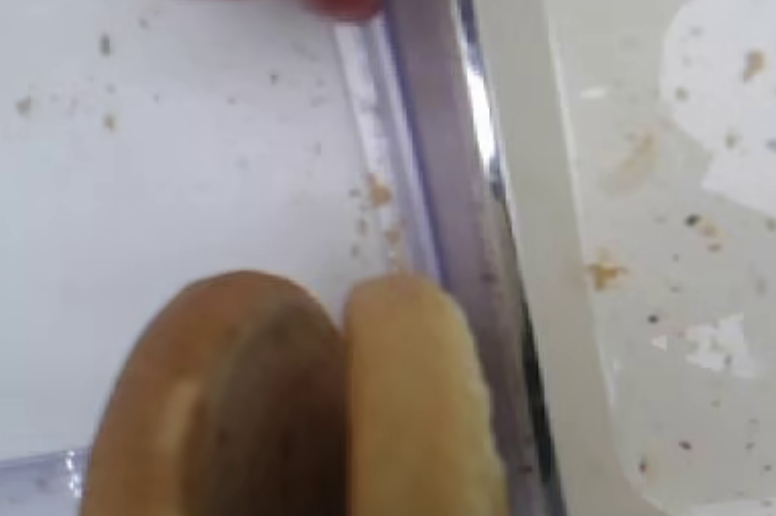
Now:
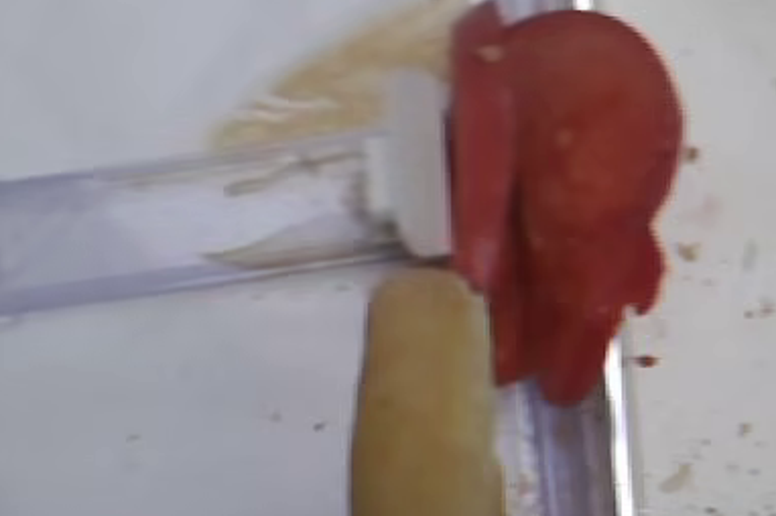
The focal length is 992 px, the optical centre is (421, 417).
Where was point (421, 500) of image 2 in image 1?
moved
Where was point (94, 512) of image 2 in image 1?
out of view
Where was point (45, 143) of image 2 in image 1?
out of view
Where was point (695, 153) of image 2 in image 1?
out of view
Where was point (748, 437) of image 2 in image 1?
[773, 80]
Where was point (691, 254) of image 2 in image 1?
out of view
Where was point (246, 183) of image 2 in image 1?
out of view
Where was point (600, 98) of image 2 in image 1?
out of view
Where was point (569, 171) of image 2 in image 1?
out of view
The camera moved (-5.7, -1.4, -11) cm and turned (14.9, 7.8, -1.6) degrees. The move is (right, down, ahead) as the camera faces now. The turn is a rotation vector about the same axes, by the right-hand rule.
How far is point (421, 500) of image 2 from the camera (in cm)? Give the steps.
In image 1: it moved, so can't triangulate
Estimated depth ≈ 8.8 cm
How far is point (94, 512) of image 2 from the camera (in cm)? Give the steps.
In image 1: out of view, so can't triangulate
Estimated depth ≈ 27.7 cm
